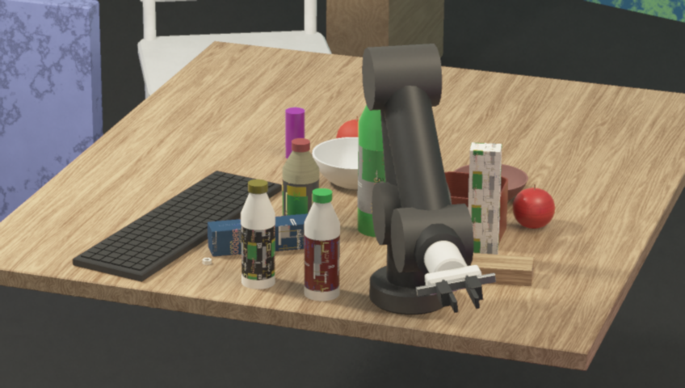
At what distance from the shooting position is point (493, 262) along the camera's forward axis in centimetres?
385.3

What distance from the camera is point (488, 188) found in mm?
3868

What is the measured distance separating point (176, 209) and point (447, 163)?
525 mm

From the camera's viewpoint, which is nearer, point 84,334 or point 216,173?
point 216,173

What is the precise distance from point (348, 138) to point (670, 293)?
61.00 inches

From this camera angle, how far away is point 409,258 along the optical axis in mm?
3603

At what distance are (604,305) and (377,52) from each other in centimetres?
52.0

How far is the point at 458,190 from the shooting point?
406.3cm

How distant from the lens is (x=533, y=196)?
158.32 inches

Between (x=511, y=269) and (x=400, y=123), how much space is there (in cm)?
32.0

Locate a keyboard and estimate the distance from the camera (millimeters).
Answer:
(170, 228), 3998 millimeters

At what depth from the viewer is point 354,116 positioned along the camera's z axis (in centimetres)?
453.3

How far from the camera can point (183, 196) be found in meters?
4.123

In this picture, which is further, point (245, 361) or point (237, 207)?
point (245, 361)

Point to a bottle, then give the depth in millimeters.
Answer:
[321,248], 3749 millimeters

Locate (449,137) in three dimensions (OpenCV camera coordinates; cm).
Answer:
(19.2, -10.2, 444.0)

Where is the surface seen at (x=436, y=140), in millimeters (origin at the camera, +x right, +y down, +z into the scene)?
(140, -80, 3688)

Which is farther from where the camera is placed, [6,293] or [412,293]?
[6,293]

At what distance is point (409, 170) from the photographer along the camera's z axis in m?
3.653
